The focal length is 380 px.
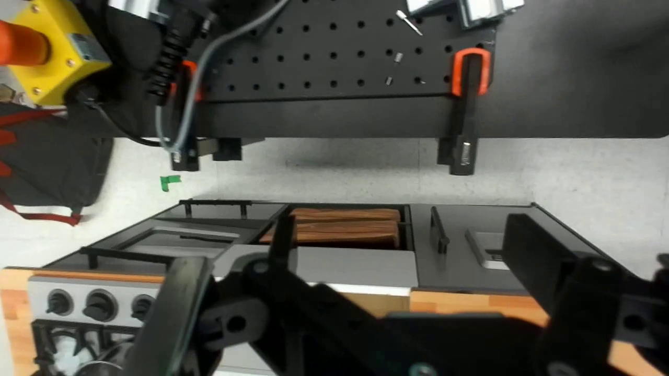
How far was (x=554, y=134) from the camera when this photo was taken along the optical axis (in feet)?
1.302

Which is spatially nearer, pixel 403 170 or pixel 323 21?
pixel 323 21

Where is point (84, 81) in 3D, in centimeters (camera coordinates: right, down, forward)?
(-27.0, -11.6, 41.5)

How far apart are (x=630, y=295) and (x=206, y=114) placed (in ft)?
1.404

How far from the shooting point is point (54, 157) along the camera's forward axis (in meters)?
1.188

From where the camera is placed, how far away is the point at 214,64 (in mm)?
419

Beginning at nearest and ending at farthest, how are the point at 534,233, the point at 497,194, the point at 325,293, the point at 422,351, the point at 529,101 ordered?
the point at 422,351 → the point at 325,293 → the point at 534,233 → the point at 529,101 → the point at 497,194

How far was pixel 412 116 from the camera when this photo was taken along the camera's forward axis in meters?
0.416

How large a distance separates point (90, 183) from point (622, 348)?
1377 mm

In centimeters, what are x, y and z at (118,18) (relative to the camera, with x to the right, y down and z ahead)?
(-22.5, -17.8, 39.9)

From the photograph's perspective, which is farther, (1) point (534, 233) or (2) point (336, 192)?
(2) point (336, 192)

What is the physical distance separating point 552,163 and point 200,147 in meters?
0.930

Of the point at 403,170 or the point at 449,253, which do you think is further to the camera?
the point at 403,170

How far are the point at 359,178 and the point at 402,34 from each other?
752 mm

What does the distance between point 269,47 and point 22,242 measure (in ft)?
5.004

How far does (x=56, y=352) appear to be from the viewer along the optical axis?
2.031ft

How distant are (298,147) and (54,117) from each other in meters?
0.772

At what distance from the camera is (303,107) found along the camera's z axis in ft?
1.420

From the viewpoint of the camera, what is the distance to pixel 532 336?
90mm

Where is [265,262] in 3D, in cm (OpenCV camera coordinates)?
(-2.1, 2.3, 11.8)

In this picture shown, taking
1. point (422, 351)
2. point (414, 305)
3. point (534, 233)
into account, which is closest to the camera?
point (422, 351)

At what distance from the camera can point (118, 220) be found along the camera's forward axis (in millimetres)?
1319

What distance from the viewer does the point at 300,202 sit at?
1166 millimetres
